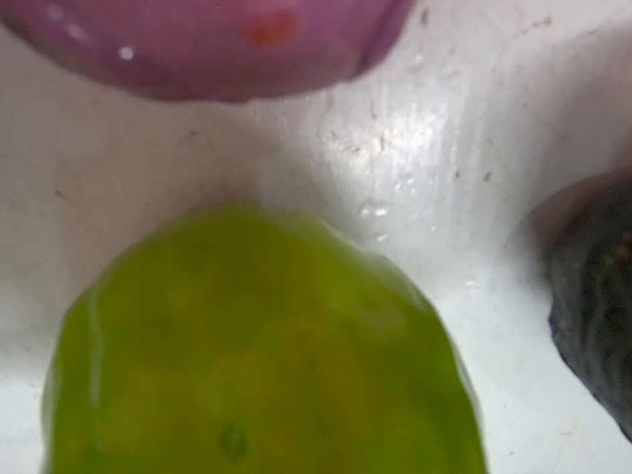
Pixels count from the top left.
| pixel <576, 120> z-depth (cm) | 10 |
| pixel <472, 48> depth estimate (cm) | 9 |
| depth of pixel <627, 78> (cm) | 10 |
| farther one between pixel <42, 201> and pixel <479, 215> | pixel <479, 215> |
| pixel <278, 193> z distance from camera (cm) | 9 |
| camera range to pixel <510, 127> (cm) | 10 |
